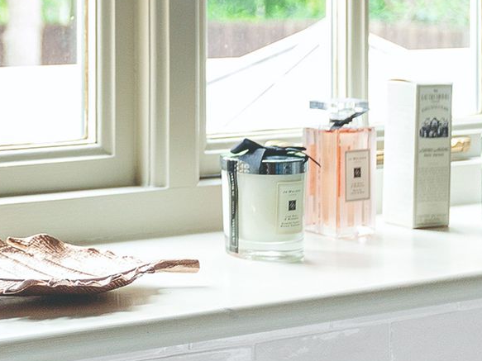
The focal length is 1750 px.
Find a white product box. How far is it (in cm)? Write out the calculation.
Pixel: (417, 154)
Opposite edges: (417, 84), (417, 227)
Span in pixels = 227 - 84 = 143 px
Actual span: about 12.9 cm
Distance from the camera = focal length * actual span / span in pixels = 1750 * 12.9 / 143 = 157.9 cm
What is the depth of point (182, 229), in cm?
157.8
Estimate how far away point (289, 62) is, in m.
1.669
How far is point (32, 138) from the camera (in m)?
1.561
